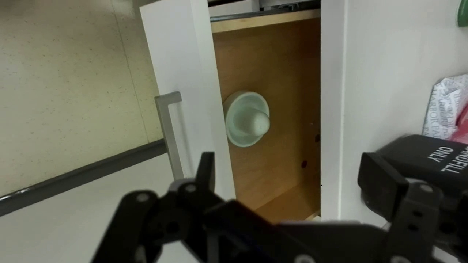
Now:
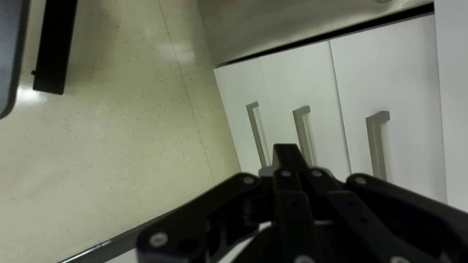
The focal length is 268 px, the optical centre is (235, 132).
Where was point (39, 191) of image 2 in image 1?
out of view
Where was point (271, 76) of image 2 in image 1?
hidden
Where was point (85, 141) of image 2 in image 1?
[1, 79]
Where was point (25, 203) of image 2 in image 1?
out of view
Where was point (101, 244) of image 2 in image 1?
[19, 191]
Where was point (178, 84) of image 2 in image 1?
[112, 30]
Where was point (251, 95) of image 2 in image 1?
hidden
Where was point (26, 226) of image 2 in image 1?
out of view
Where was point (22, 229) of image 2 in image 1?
out of view
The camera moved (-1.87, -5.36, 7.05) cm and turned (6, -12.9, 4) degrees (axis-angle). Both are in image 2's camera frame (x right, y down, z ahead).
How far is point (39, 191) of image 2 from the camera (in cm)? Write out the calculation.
Same point in image 1: out of view, so can't triangulate
Estimated depth ≈ 83.7 cm
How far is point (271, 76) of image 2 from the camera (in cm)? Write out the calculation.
Same point in image 1: hidden, so can't triangulate
Estimated depth ≈ 61.3 cm
